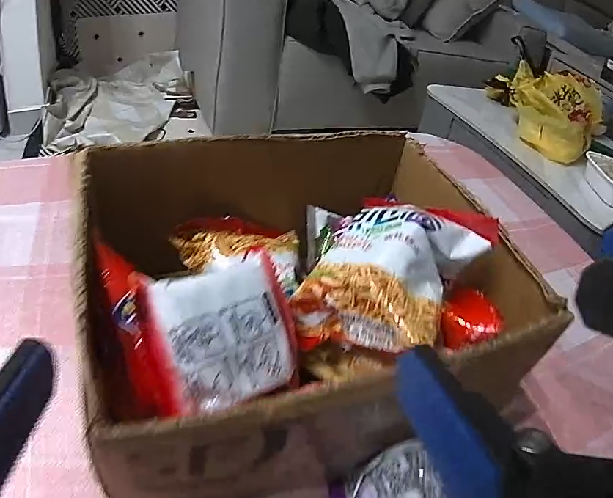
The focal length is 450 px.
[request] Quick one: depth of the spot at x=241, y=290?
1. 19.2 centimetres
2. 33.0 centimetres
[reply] 1
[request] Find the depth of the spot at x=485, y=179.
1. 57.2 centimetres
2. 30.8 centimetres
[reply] 1
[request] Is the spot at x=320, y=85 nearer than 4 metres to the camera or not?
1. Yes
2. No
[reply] 1
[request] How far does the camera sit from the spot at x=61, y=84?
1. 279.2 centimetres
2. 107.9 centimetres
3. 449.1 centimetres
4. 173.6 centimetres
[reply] 4
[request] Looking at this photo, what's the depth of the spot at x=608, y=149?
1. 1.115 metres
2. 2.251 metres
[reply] 1
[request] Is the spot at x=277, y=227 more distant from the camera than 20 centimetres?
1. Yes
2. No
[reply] 1
